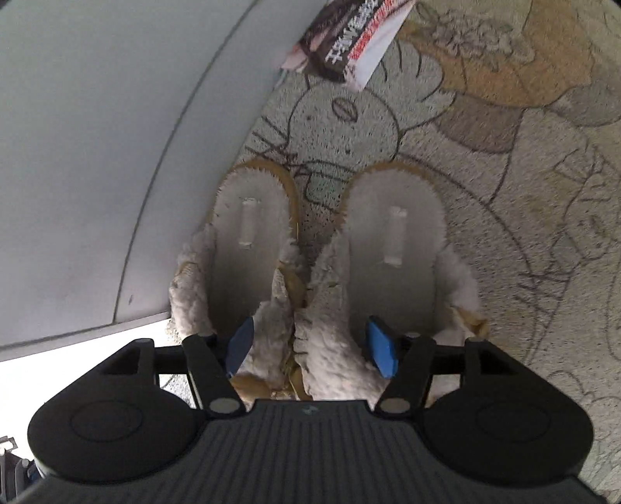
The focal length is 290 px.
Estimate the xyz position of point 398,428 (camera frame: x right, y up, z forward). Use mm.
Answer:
(19, -36, 50)

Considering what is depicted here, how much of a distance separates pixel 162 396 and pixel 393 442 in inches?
2.06

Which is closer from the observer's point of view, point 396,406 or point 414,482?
point 414,482

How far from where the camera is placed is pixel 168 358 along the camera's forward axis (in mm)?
76

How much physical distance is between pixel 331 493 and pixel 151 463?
0.107ft

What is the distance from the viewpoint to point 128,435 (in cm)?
4.2

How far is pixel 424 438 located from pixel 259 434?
3.3cm

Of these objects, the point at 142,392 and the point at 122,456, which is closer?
the point at 122,456

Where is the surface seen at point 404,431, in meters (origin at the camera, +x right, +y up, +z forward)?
(0.020, -0.037, 0.048)

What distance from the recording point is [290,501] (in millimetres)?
33

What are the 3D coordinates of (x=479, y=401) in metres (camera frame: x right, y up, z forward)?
(0.041, -0.035, 0.053)

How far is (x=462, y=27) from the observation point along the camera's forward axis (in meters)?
0.174

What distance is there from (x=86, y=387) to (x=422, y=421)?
8.2 cm

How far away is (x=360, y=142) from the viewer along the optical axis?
210 mm

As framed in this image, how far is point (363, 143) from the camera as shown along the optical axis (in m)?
0.209

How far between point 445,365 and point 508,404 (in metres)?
0.028

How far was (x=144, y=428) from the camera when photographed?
0.045 m

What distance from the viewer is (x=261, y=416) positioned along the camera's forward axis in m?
0.054

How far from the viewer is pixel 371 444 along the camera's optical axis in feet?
0.150

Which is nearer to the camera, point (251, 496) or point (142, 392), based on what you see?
point (251, 496)
